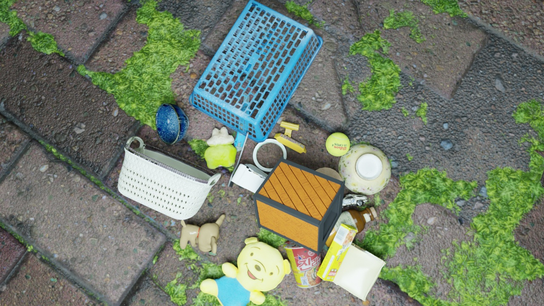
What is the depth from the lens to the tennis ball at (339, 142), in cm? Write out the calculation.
Edges: (325, 144), (350, 144)
Physical size parallel to the image plane ≈ 6.8 cm
Size in pixels = 350 - 325 = 25 px
Focal length ≈ 390 px
Distance from the camera = focal length × physical size / size in pixels = 390 × 6.8 / 25 = 106.1 cm
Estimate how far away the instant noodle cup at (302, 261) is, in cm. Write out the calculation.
Edges: (289, 241), (306, 288)
Physical size parallel to the image plane ≈ 13.0 cm
Size in pixels = √((306 - 289)² + (288 - 241)²) = 50 px
Distance from the camera = focal length × physical size / size in pixels = 390 × 13.0 / 50 = 101.4 cm
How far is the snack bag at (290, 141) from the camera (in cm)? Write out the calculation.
Edges: (275, 134), (306, 151)
Physical size parallel to the image plane ≈ 9.9 cm
Size in pixels = √((306 - 275)² + (151 - 134)²) = 35 px
Distance from the camera = focal length × physical size / size in pixels = 390 × 9.9 / 35 = 110.3 cm
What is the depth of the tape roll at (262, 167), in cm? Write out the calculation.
Edges: (252, 155), (286, 155)
Physical size parallel to the image plane ≈ 9.7 cm
Size in pixels = 286 - 252 = 34 px
Distance from the camera = focal length × physical size / size in pixels = 390 × 9.7 / 34 = 111.3 cm
